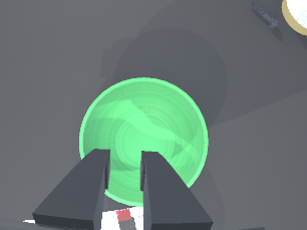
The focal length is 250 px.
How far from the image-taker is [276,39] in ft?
0.814

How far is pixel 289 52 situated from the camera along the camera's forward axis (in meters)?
0.246

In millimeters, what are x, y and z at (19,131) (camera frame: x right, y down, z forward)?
(-142, 18, 236)

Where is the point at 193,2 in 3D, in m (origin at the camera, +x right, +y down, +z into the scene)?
(0.046, -0.124, 0.254)

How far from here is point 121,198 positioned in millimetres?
186

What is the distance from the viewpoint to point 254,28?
0.250 meters

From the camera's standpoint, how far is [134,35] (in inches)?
9.80

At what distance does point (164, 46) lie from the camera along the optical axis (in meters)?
0.247

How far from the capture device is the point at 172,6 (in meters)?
0.254

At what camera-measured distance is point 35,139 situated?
234 mm

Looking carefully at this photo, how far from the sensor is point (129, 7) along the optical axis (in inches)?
10.00
